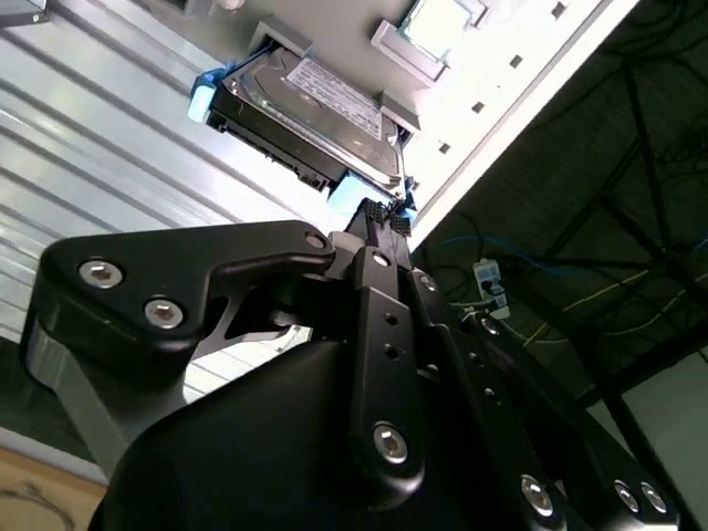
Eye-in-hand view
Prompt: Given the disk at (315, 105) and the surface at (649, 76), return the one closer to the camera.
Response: The disk at (315, 105).

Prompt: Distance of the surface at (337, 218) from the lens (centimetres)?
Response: 39.5 cm.

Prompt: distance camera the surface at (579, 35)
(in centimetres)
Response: 30.4 cm.

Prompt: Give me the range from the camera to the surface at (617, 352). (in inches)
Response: 59.1 in.

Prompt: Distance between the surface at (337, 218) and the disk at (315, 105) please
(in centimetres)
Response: 17.3 cm.

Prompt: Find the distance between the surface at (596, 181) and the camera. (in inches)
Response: 47.2 in.

